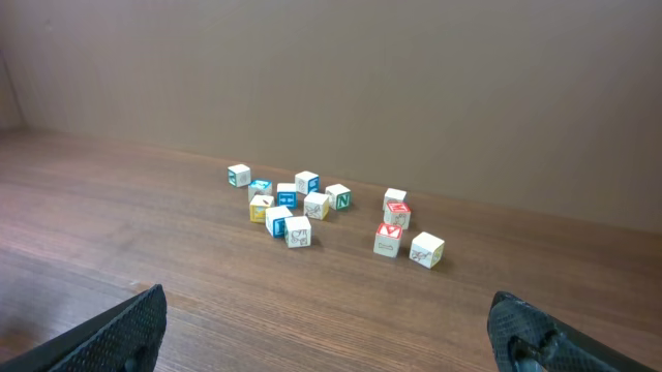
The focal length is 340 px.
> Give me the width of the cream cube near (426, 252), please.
Roughly 4.0 centimeters.
